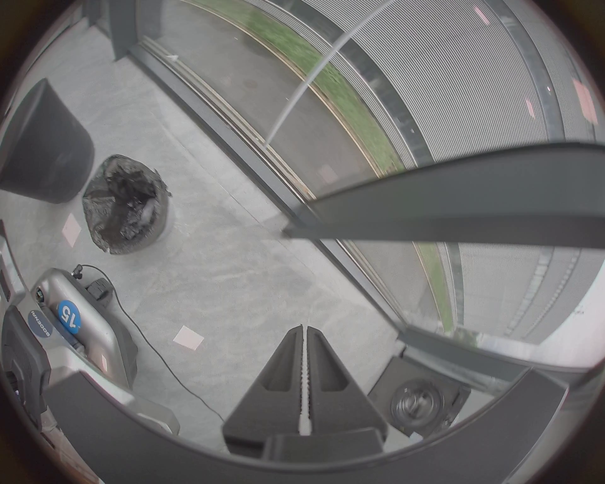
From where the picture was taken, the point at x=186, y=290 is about 55 cm away.
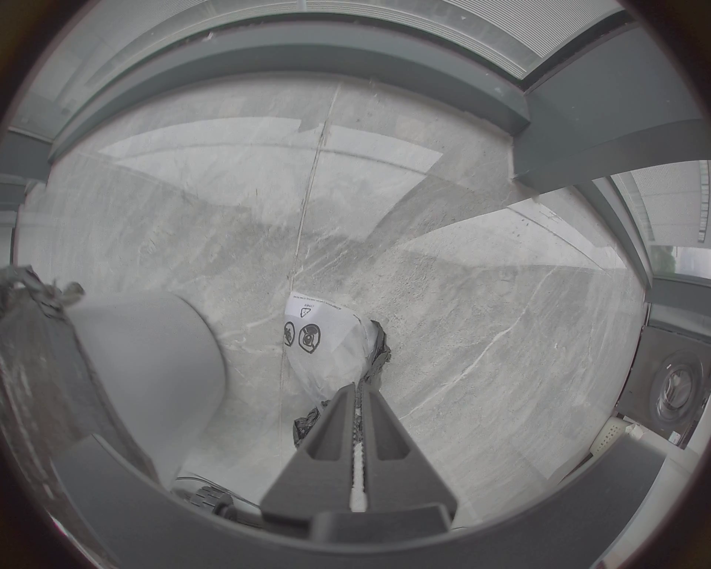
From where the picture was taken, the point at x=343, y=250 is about 20 cm away.
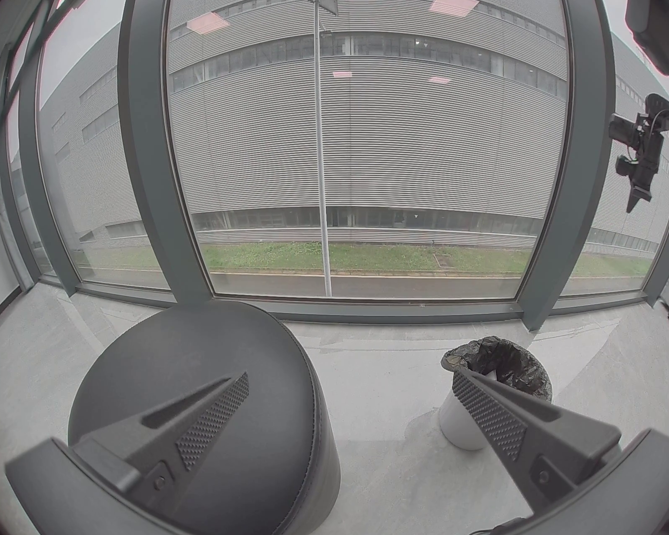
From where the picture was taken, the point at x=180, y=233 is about 67 cm away.
